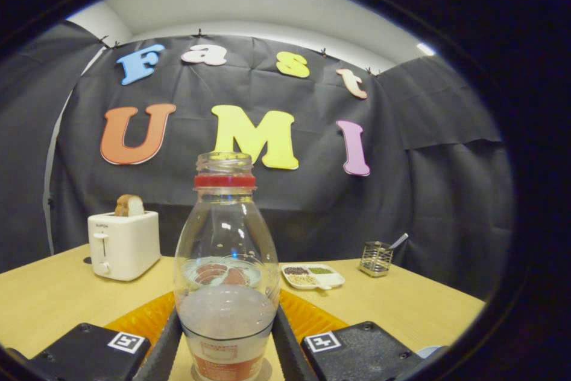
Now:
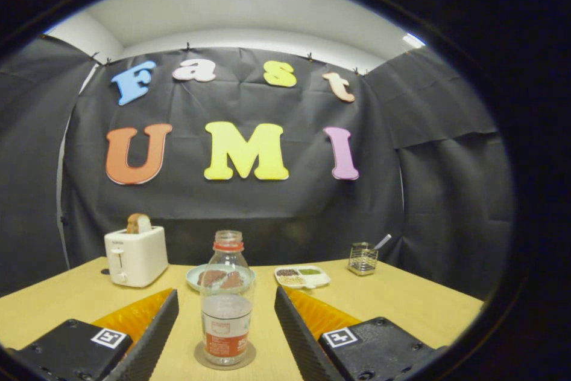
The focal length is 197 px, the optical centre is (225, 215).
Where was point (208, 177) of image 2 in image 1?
[211, 161]
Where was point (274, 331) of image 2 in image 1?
hidden
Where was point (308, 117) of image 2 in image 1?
[320, 109]
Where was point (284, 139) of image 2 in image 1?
[295, 128]
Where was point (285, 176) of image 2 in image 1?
[295, 165]
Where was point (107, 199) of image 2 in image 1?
[98, 180]
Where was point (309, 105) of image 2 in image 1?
[321, 97]
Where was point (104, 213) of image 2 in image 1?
[94, 195]
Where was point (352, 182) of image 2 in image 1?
[362, 178]
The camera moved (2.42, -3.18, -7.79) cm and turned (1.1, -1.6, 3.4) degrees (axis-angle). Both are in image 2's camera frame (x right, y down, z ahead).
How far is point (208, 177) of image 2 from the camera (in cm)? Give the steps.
Match in image 1: (211, 161)
Lens distortion: too large to triangulate
Estimated depth ≈ 74.8 cm
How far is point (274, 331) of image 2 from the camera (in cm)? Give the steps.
Match in image 1: hidden, so can't triangulate
Estimated depth ≈ 28.4 cm
